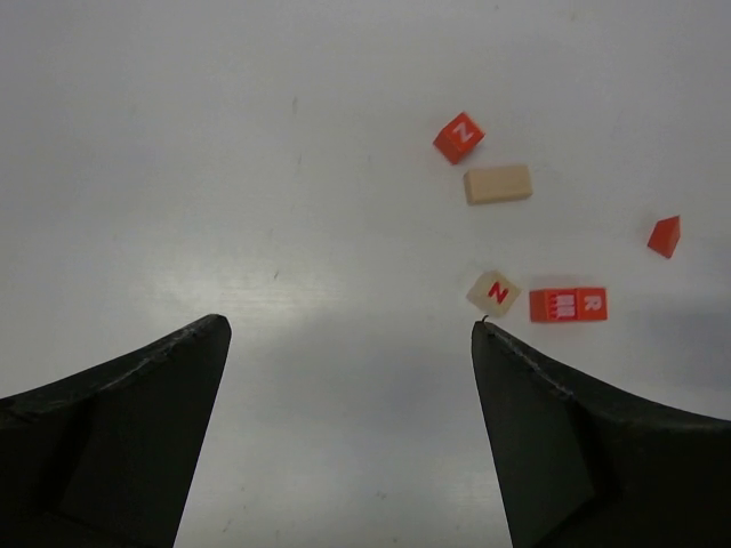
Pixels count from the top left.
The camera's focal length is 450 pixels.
[request] Placing cropped thumbnails of the small red block located at (666, 234) and the red lettered cube located at (455, 142) side by side in their original left-to-right order, which would be at the right end, the red lettered cube located at (455, 142) or the small red block located at (666, 234)?
Options: the small red block | the red lettered cube
[reply] the small red block
[request] In a horizontally flipped copy of this image, which side of the tan cube located at (493, 293) would the small red block located at (666, 234) be on, left or right?
Options: left | right
[reply] left
[request] Is the tan rectangular block located at (506, 183) closer to the right or left edge of the photo?
Options: right | left
[reply] right
[request] Which of the tan rectangular block located at (506, 183) or the tan cube located at (493, 293) would a wiper moving downward from the image's top border reach sooner?
Options: the tan cube | the tan rectangular block
[reply] the tan rectangular block
[request] With col = 1 - int(2 * x / width), which index would the tan cube located at (493, 293) get, column 0 or column 1?
Options: column 0 | column 1
[reply] column 0
